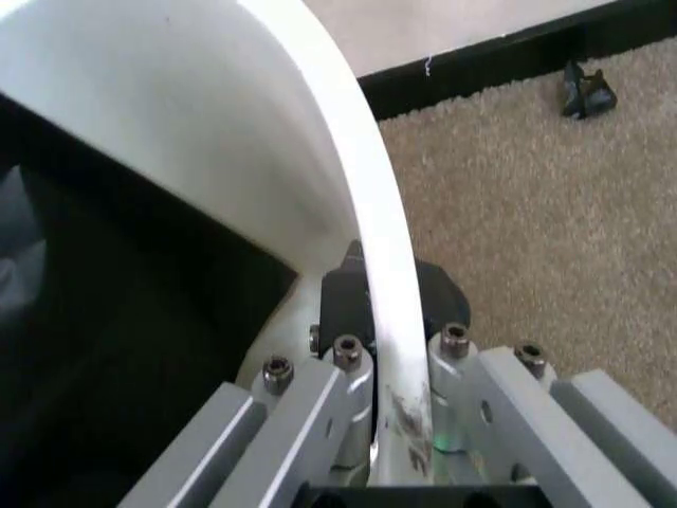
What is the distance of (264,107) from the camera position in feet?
0.501

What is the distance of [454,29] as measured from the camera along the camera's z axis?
34.9 centimetres

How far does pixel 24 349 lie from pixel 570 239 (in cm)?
42.1

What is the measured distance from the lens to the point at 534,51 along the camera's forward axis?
372 mm

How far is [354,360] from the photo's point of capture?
0.285ft

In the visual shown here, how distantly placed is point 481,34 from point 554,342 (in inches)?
9.49

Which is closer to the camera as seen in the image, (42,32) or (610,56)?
(42,32)

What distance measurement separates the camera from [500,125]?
1.268ft

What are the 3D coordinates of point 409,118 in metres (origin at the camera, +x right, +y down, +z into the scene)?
(0.092, -0.123, 0.415)

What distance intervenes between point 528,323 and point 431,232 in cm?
11.4

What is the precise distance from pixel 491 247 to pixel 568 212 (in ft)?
0.264

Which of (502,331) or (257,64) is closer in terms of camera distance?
(257,64)

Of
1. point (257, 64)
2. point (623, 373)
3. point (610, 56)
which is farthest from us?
point (610, 56)

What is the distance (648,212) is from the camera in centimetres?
32.7

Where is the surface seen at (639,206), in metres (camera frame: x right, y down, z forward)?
(0.298, -0.034, 0.330)

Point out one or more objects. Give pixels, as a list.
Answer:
- dark bag (106,319)

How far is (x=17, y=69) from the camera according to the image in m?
0.155

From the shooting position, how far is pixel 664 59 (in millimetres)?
367
